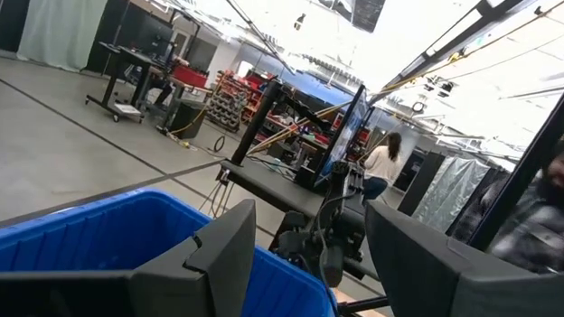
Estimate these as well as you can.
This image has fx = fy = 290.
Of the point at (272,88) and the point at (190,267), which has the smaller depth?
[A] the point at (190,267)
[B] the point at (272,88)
[A]
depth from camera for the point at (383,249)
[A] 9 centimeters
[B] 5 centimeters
[A]
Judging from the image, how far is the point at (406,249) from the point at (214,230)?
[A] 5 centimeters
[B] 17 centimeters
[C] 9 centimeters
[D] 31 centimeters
[A]
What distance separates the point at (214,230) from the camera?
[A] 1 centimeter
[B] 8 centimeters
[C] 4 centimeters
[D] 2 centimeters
[B]
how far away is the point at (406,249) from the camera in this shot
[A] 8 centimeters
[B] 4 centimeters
[A]
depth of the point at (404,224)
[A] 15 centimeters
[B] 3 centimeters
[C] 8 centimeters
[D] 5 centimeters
[C]
